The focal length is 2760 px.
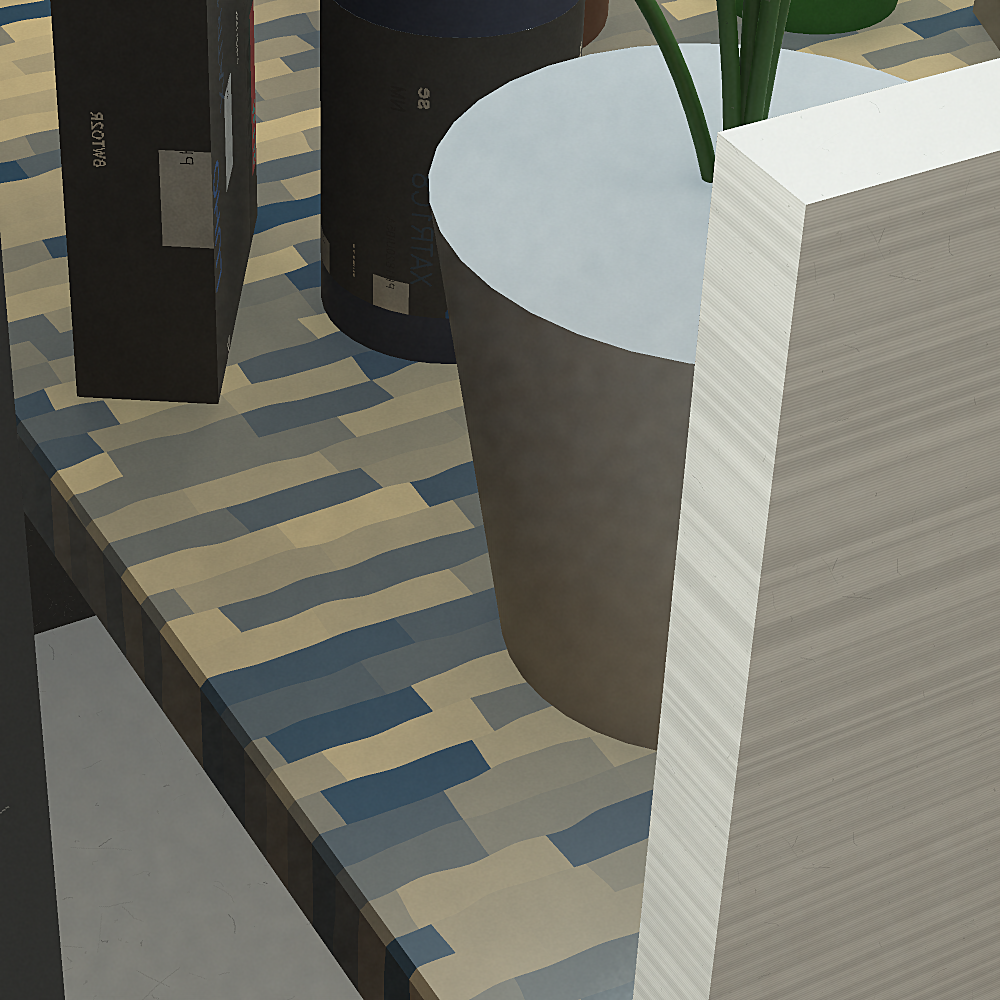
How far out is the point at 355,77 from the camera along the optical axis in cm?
71.3

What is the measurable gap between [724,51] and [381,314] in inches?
7.77

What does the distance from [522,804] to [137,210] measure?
0.623ft

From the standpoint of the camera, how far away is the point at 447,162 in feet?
1.98

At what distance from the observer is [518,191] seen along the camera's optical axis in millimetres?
594

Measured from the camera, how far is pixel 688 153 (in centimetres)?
61.0

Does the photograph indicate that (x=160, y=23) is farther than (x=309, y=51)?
No

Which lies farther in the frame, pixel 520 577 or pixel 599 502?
pixel 520 577

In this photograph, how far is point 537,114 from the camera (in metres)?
0.62

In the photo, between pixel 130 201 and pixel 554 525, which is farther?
pixel 130 201

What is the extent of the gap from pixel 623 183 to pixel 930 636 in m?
0.21

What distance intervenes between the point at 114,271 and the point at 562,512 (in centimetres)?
17.5

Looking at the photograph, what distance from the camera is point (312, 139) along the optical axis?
0.85m

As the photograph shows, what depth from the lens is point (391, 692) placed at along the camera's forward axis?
64.7 centimetres

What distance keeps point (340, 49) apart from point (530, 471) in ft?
0.56

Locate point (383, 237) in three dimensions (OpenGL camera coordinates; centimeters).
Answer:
(-3.1, 7.0, -73.5)

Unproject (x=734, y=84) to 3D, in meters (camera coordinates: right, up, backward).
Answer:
(0.049, 0.087, -0.579)

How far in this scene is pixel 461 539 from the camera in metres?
0.69

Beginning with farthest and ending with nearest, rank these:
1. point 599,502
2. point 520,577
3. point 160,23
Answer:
point 160,23 > point 520,577 > point 599,502

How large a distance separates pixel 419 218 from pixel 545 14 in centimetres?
6.5

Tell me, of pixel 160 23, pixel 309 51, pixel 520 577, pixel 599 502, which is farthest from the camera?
pixel 309 51

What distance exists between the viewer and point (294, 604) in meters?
0.67

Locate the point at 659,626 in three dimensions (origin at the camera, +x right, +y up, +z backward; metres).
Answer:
(0.035, -0.028, -0.603)
